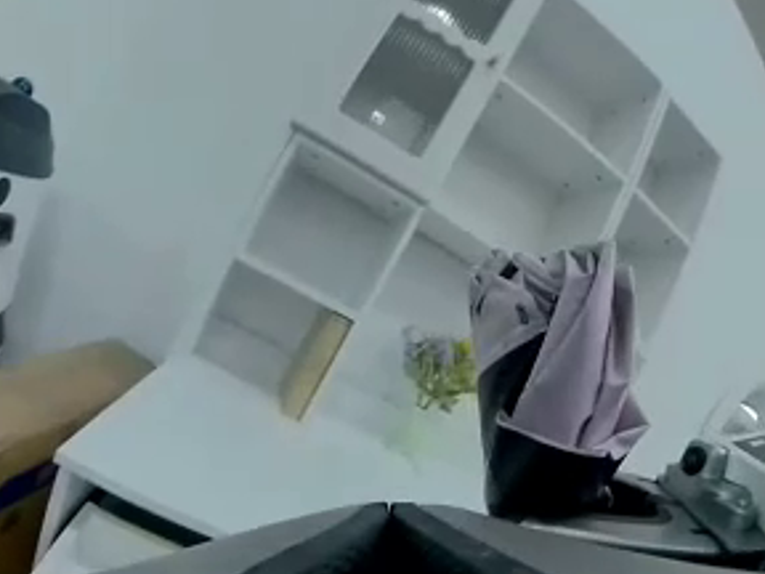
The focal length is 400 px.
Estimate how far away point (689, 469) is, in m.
0.197
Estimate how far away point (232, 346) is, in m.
0.977
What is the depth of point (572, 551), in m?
0.077
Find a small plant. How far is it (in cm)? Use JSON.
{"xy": [442, 370], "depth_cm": 94.7}
